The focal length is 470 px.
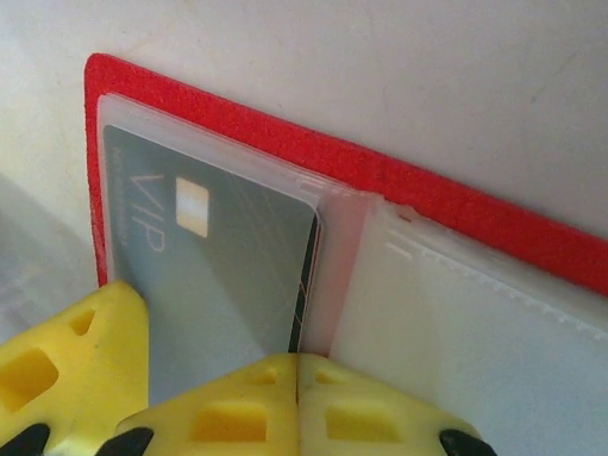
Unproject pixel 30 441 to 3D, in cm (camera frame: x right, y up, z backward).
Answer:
(-4.5, -3.5, -7.7)

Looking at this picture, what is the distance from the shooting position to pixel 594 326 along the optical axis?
64 mm

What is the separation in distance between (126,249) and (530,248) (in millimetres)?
92

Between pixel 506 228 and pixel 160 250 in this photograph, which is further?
pixel 160 250

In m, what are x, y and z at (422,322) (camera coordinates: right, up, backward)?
(0.020, -0.015, -0.078)

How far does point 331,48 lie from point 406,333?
1.91 inches

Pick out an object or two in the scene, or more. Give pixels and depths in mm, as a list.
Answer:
- card [214, 270]: 100 mm
- open holder [449, 210]: 69 mm

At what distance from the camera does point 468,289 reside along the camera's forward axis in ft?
0.24

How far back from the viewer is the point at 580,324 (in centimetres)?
6.5

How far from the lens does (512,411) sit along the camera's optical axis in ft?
0.25

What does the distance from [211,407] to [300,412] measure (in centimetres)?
1.4

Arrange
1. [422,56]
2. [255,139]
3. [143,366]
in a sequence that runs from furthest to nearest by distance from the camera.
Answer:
[143,366], [255,139], [422,56]

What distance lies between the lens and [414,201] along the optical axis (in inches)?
2.84

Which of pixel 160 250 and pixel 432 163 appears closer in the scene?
pixel 432 163

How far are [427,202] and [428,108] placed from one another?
0.046 ft

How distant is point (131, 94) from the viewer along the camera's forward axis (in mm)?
100

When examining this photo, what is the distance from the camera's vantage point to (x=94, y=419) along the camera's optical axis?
0.09 metres

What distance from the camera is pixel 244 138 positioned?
8.6 centimetres
